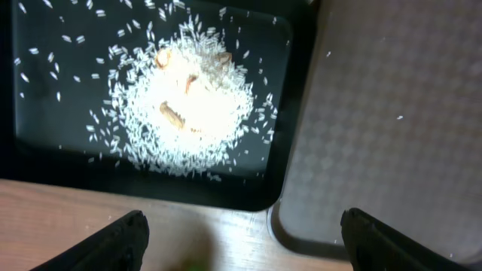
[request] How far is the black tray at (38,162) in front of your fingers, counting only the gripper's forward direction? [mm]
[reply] 129 millimetres
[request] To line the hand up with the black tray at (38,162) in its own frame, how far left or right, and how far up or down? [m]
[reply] Left: 0.200 metres; down: 0.055 metres
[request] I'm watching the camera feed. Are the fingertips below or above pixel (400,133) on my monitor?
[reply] Below
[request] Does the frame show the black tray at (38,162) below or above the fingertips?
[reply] Above
